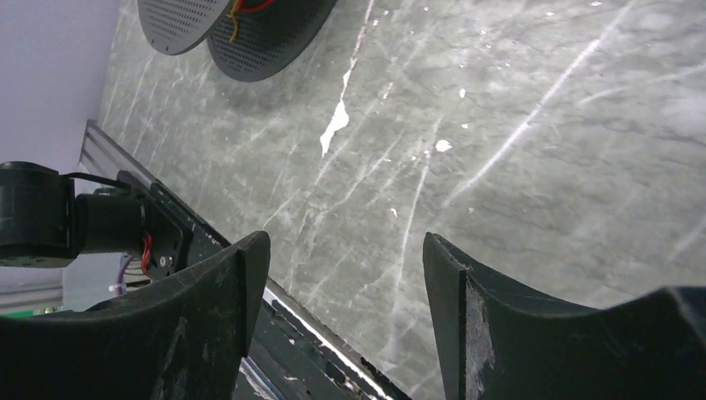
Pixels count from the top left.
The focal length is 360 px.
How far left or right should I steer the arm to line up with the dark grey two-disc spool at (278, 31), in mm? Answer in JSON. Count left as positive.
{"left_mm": 60}
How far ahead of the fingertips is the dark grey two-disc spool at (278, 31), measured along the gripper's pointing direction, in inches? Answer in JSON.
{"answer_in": 8.0}
